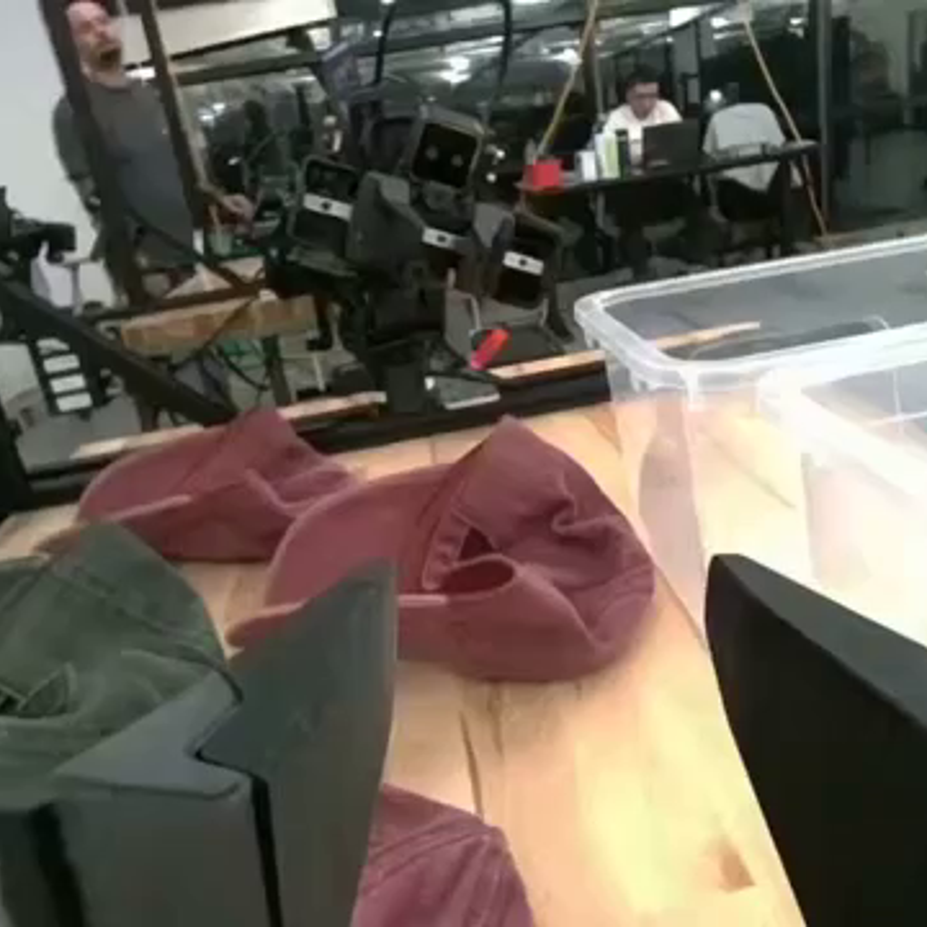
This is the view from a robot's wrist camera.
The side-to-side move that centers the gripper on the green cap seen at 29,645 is 0.251m left.
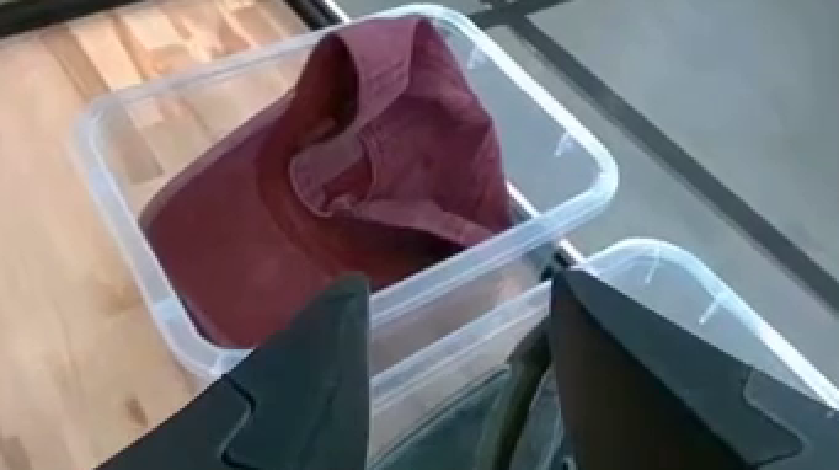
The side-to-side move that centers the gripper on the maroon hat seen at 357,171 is 0.035m left.
